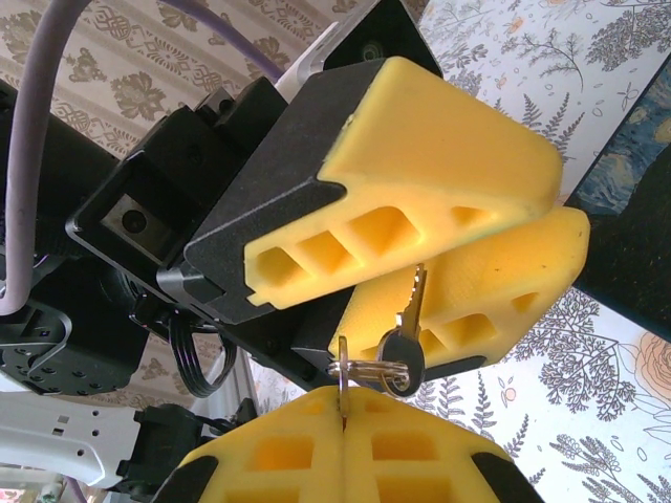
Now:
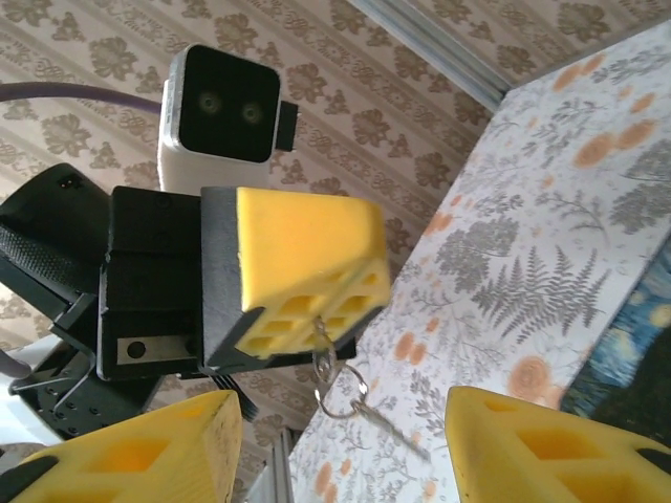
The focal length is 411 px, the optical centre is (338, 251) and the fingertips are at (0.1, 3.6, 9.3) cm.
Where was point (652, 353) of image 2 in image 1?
[655, 173]
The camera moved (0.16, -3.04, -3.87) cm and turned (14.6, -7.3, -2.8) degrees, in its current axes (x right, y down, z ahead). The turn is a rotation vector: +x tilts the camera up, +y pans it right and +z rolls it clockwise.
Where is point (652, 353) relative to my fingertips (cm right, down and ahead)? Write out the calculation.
Match in image 1: (655, 173)
Lens distortion: small
Without the rotation = (655, 173) rotated by (-14.6, 7.3, 2.8) degrees = (745, 294)
Parallax in x = 745 − 652 = 93 px
Pixels from centre = 745 − 338 = 407 px
Depth = (focal length × move right − pixels from centre × move ahead) / parallax = (411 × 0.16 − 407 × (-3.87)) / 93 = (65.76 − (-1575.09)) / 93 = 1640.85 / 93 = 17.6 cm
Right of the camera ≈ 13.6 cm
Down from the camera ≈ 4.5 cm
Offset = (right, down, depth) − fingertips = (13.6, 4.5, 17.6) − (0.1, 3.6, 9.3) = (13.5, 0.9, 8.3) cm
Between the fingers? no
